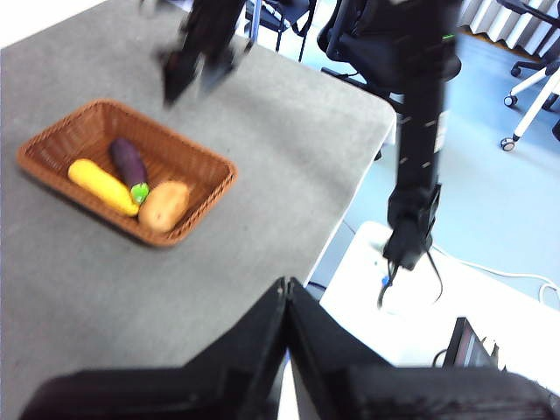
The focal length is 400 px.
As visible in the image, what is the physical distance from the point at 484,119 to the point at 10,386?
2.601 metres

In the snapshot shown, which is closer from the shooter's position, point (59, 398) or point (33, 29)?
point (59, 398)

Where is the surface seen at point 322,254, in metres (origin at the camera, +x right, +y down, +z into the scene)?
(0.059, 0.073, 0.659)

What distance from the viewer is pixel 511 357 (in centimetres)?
60.2

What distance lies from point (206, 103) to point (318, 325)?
798mm

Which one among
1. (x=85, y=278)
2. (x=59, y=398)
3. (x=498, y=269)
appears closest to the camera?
(x=59, y=398)

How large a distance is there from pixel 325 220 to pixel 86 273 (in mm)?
385

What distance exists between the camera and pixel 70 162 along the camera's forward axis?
66.5cm

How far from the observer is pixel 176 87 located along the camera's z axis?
542 millimetres

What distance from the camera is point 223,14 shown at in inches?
19.00

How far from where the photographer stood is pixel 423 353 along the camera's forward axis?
580mm

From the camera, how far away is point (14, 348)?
48.4cm

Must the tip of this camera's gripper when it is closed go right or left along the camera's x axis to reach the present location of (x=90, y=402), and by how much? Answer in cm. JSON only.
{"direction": "left", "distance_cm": 2.6}

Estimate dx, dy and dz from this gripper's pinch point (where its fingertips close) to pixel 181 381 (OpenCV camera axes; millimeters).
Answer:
(-14, -3, -78)

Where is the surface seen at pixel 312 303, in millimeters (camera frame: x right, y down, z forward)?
(7, 26, 109)

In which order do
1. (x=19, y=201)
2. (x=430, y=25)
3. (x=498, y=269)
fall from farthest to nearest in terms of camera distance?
(x=498, y=269) > (x=19, y=201) > (x=430, y=25)

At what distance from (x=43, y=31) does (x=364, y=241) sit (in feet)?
2.705

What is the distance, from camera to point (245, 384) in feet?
0.227

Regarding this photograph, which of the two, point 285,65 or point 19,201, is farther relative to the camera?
point 285,65

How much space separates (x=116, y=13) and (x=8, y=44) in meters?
0.261

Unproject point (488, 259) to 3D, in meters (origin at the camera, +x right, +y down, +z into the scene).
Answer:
(0.883, 0.214, 1.747)

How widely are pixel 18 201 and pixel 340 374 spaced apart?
68.7cm

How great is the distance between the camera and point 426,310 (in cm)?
62.5

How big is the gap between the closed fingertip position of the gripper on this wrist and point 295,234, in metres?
0.539

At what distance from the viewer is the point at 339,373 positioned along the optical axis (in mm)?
63

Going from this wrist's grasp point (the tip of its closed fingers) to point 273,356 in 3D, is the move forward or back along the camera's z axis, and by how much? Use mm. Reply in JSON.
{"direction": "back", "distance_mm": 32}

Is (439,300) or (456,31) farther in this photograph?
(439,300)
